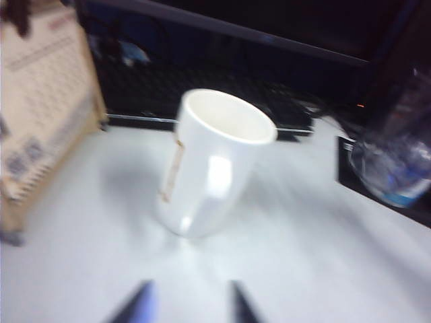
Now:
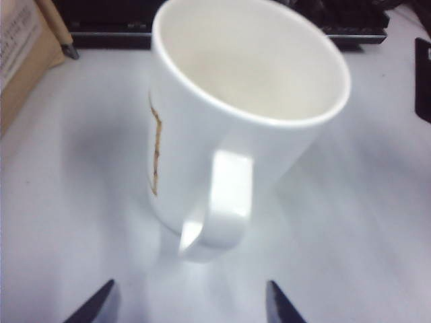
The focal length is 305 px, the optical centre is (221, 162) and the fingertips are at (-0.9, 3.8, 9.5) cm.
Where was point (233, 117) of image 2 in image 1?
[222, 137]
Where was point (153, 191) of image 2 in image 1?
[165, 200]
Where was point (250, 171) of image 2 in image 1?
[229, 166]
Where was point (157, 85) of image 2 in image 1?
[184, 127]
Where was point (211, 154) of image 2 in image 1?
[209, 158]
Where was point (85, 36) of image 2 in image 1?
[115, 117]
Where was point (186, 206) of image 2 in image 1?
[189, 201]
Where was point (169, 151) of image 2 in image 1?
[185, 163]
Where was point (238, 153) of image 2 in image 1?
[223, 157]
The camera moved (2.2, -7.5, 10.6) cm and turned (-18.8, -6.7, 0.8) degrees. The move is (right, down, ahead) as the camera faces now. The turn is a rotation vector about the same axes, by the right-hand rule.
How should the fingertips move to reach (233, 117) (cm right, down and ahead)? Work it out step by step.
Match in image 1: (222, 137)
Lens distortion: small
With the camera's turn undone = (222, 137) rotated by (18.8, 6.7, -0.8) degrees = (259, 28)
Disparity in y = 28 - 117 = -89 px
Pixels from centre = 28 - 162 = -134 px
Depth = (focal length · move down - pixels from centre · move ahead) / disparity = (305 · (-7.5) - (-134) · 10.6) / (-89) = (-2287.5 - (-1420.4)) / (-89) = -867.1 / (-89) = 9.7 cm
Right of the camera = (x - centre x) · depth / focal length = (233 - 221) · 9.7 / 305 = 0.4 cm
Down from the camera = (y - centre y) · depth / focal length = (117 - 162) · 9.7 / 305 = -1.4 cm
From the fingertips = (right, down, depth) - fingertips = (0.4, -1.4, 9.7) - (-0.9, 3.8, 9.5) = (1.3, -5.2, 0.2) cm
Between the fingers? no
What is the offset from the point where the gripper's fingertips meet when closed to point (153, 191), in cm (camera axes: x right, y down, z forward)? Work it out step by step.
Match in image 1: (165, 200)
Lens distortion: small
With the camera's turn undone = (165, 200) rotated by (18.8, 6.7, -0.8) degrees = (201, 99)
Disparity in y = 99 - 191 = -92 px
Pixels from centre = 99 - 162 = -63 px
Depth = (focal length · move down - pixels from centre · move ahead) / disparity = (305 · (-7.5) - (-63) · 10.6) / (-92) = (-2287.5 - (-667.8)) / (-92) = -1619.7 / (-92) = 17.6 cm
Right of the camera = (x - centre x) · depth / focal length = (153 - 221) · 17.6 / 305 = -3.9 cm
Down from the camera = (y - centre y) · depth / focal length = (191 - 162) · 17.6 / 305 = 1.7 cm
From the fingertips = (right, down, depth) - fingertips = (-3.9, 1.7, 17.6) - (-0.9, 3.8, 9.5) = (-3.0, -2.1, 8.1) cm
Between the fingers? no
